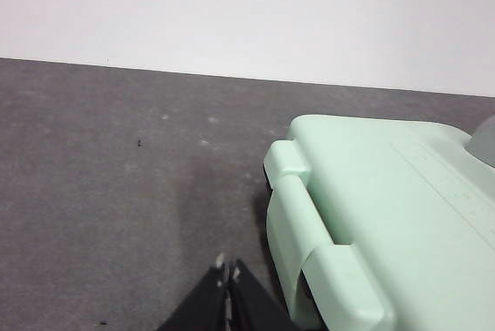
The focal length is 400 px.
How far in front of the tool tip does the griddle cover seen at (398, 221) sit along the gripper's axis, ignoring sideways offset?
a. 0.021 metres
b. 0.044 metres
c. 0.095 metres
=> c
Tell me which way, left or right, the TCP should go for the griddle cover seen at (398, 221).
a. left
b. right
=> b
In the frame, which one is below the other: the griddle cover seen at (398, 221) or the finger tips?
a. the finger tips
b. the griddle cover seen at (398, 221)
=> a
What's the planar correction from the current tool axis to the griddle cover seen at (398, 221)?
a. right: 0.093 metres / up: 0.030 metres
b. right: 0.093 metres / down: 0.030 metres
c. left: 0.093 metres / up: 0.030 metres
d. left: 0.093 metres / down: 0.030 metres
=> b
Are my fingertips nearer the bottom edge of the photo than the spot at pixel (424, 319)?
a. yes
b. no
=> b
